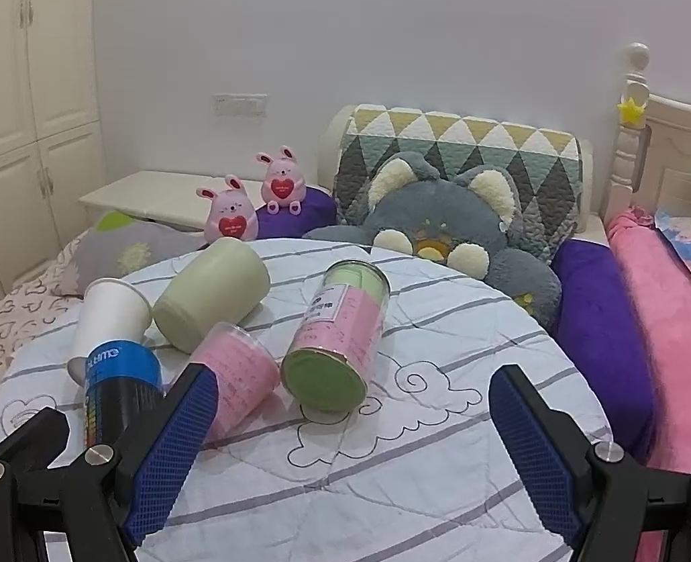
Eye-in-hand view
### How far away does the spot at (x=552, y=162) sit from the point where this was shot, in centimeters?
about 92.7 cm

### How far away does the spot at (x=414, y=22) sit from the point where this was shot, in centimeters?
about 102.2 cm

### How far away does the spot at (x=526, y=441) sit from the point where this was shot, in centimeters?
about 8.7 cm

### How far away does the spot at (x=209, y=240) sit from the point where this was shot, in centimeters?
about 82.1 cm

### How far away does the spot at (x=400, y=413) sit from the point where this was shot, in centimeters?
about 30.8 cm

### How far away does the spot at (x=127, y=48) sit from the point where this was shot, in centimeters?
about 145.0 cm

